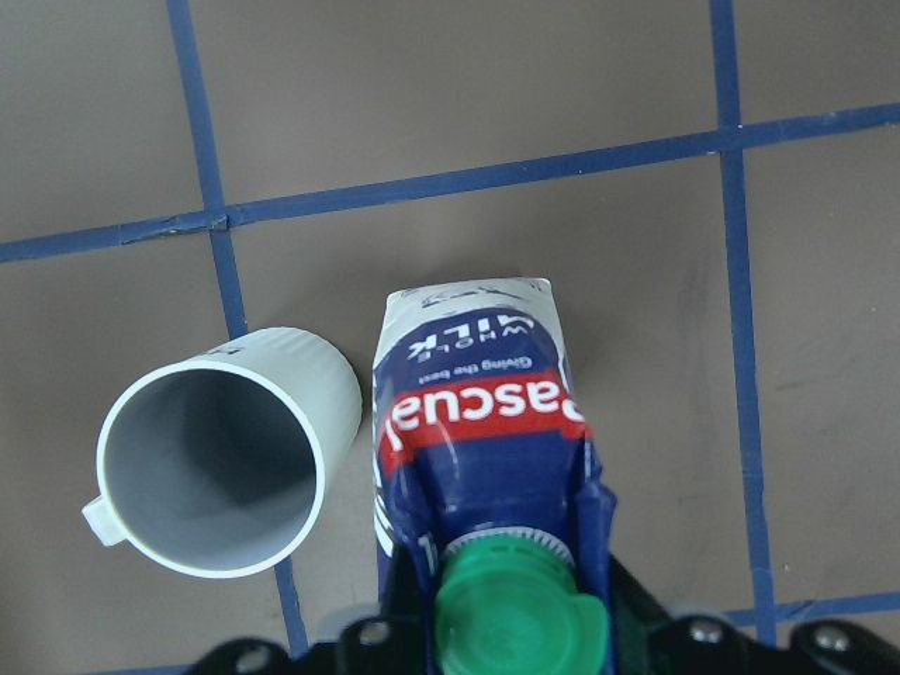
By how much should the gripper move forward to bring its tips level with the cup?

0.157 meters from the fingertips.

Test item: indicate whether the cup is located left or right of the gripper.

Pretty sure it's left.

